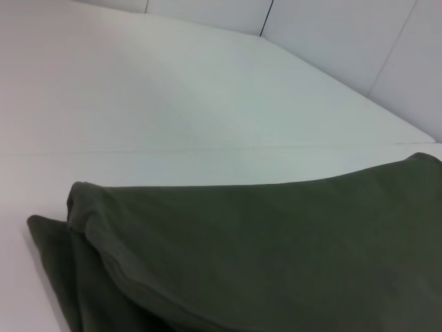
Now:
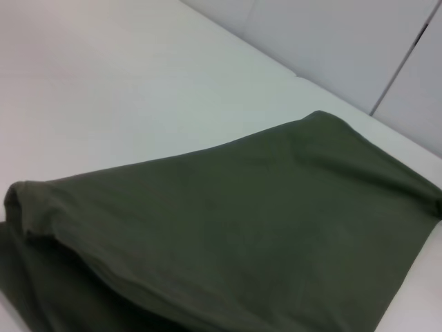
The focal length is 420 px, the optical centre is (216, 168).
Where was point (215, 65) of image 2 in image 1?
[347, 131]
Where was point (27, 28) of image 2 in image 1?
[165, 97]
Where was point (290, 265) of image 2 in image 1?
out of view
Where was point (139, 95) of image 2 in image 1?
[276, 170]
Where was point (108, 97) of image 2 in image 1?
[245, 174]
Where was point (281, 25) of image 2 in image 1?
[418, 85]
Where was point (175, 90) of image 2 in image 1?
[311, 163]
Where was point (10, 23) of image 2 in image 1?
[150, 91]
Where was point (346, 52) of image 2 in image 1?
out of view
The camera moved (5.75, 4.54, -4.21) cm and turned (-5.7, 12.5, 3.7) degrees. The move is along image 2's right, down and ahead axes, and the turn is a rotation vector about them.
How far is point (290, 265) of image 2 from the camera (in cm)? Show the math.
Same point in image 1: out of view, so can't triangulate
Depth by eye: about 34.7 cm
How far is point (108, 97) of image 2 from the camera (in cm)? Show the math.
Same point in image 1: (245, 174)
Lens distortion: small
With the camera's turn undone = (245, 174) rotated by (5.7, -12.5, -3.7) degrees = (152, 133)
Disparity in x = 152 - 108 = 44 px
Pixels from centre = 152 - 216 = -64 px
Depth = (focal length * move right - pixels from centre * move ahead) / disparity = (420 * 5.75 - (-64) * (-4.21)) / 44 = (2415 - 269.44) / 44 = 2145.56 / 44 = 48.8 cm
